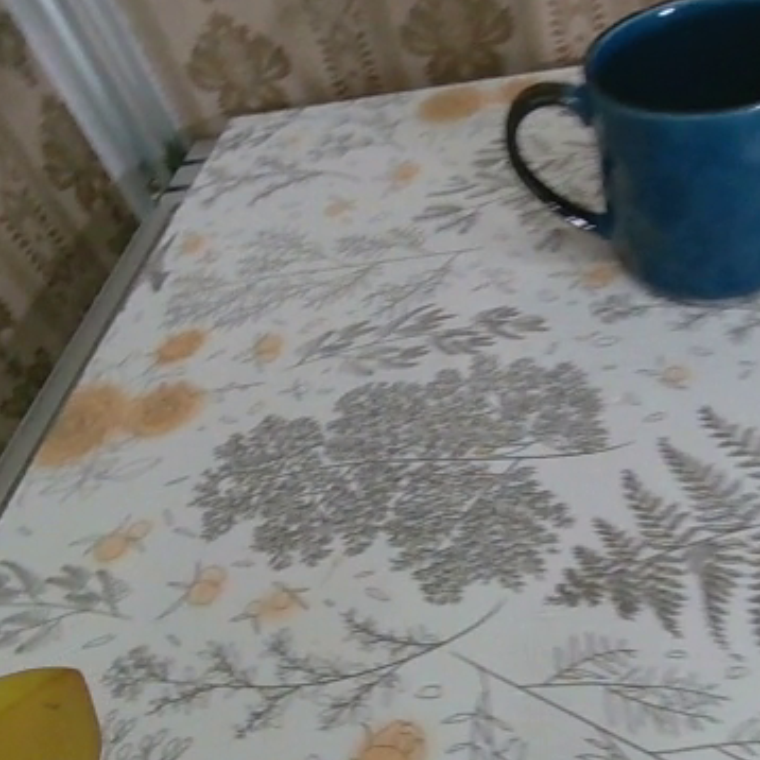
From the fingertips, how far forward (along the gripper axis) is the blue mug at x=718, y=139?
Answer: 20.1 centimeters
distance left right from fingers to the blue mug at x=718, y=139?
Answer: Right 6.9 centimeters
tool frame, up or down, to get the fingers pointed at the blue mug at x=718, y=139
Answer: Up
